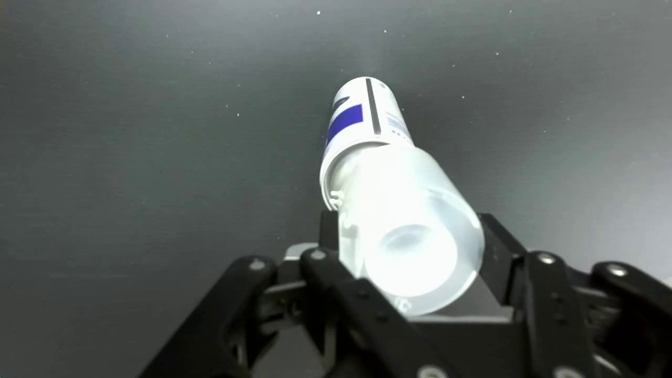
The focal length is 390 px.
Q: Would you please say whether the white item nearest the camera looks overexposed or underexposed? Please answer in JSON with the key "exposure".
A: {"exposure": "overexposed"}
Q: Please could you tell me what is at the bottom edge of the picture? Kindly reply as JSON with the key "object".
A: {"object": "black robotic gripper"}
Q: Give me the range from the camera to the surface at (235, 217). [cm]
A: Close to 43.1 cm.
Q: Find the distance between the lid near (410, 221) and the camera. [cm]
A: Somewhere near 14.9 cm.
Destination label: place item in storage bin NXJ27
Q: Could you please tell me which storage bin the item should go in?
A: Bin NXJ27
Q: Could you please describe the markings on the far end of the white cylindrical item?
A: It has a blue patch and a dark stripe running along its length.
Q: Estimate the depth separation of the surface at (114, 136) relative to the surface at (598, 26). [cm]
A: It's 6.2 cm deeper.
